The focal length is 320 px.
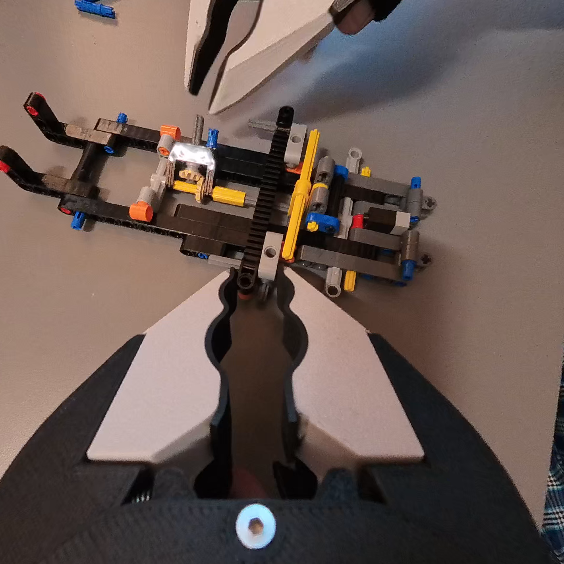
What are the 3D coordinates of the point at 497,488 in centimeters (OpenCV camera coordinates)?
(3.8, 3.8, 5.8)

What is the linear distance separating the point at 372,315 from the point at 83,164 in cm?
16.5

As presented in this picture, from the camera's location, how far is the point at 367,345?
0.300 feet

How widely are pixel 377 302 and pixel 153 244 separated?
0.385 ft

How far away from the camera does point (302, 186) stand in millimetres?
155

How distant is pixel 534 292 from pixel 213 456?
0.605 ft

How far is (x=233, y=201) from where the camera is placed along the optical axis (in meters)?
0.166

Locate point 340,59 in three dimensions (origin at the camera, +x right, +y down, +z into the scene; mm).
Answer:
(36, -139, 218)

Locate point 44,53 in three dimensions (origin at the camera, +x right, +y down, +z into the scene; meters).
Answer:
(-0.144, -0.136, 0.192)

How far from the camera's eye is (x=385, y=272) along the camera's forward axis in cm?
15.7

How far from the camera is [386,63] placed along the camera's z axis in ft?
0.725

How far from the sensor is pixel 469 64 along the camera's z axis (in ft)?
0.750

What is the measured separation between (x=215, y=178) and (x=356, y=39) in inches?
5.69

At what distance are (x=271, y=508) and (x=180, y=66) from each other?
23.3cm

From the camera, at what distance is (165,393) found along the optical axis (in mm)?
72

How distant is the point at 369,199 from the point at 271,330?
0.283 feet

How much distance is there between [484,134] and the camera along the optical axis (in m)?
0.210

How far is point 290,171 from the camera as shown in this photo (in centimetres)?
17.2
